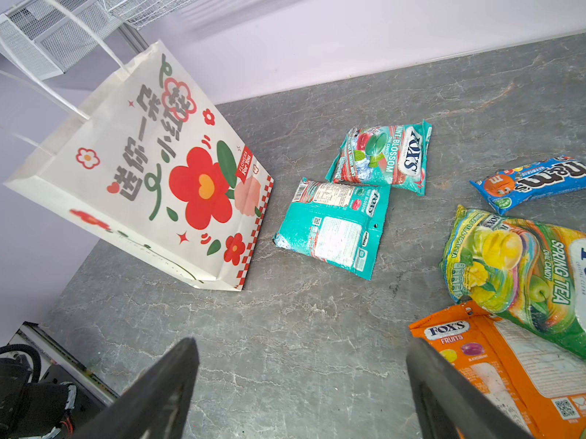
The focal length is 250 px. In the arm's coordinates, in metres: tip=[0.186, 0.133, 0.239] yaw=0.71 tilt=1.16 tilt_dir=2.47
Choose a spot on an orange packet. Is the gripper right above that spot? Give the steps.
Orange packet: at (543, 386)
Spot straight below the gripper: (381, 389)
Offset right in the image ≈ 0.131 m
Offset up in the image ≈ -0.004 m
Image right, in the arm's axes = (cos(yaw), sin(yaw)) = (cos(0.71), sin(0.71)) = (0.758, 0.652)
Image up, in the arm's axes = (-sin(yaw), cos(yaw)) = (-0.652, 0.758)
Move = offset right × image right + offset up × image up = 0.131 × (0.758, 0.652) + (-0.004) × (-0.652, 0.758) = (0.102, 0.082) m
New position = tip + move = (0.186, 0.133) + (0.102, 0.082) = (0.288, 0.215) m
Length of the move = √(0.102² + 0.082²) = 0.131 m
Lined up (within 0.02 m)? 0.131 ≥ 0.02, so no
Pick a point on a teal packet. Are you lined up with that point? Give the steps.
Teal packet: at (330, 229)
Spot straight below the gripper: (381, 389)
Offset right in the image ≈ -0.032 m
Offset up in the image ≈ 0.183 m
Image right, in the arm's axes = (cos(yaw), sin(yaw)) = (cos(0.71), sin(0.71)) = (0.758, 0.652)
Image up, in the arm's axes = (-sin(yaw), cos(yaw)) = (-0.652, 0.758)
Move = offset right × image right + offset up × image up = -0.032 × (0.758, 0.652) + 0.183 × (-0.652, 0.758) = (-0.144, 0.118) m
New position = tip + move = (0.186, 0.133) + (-0.144, 0.118) = (0.042, 0.251) m
Length of the move = √((-0.144)² + 0.118²) = 0.186 m
Lined up (within 0.02 m)? 0.186 ≥ 0.02, so no
